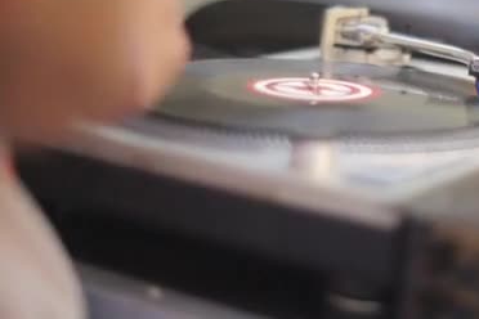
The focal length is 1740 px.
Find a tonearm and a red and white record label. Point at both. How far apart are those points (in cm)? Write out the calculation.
Tonearm: pixel (393, 45), depth ≈ 160.4 cm
Red and white record label: pixel (312, 89), depth ≈ 143.3 cm
Offset in the image plane ≈ 7.9 cm
Depth offset = 160.4 − 143.3 = 17.1 cm
Straight-line distance = √(offset in the image plane² + depth offset²) = √(7.9² + 17.1²) = 18.8 cm
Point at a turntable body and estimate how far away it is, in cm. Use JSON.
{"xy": [356, 158], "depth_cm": 122.2}
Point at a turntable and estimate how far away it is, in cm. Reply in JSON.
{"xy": [350, 121], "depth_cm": 130.6}
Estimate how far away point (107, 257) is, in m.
1.267
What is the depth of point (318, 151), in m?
1.211
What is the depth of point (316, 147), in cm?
121.8
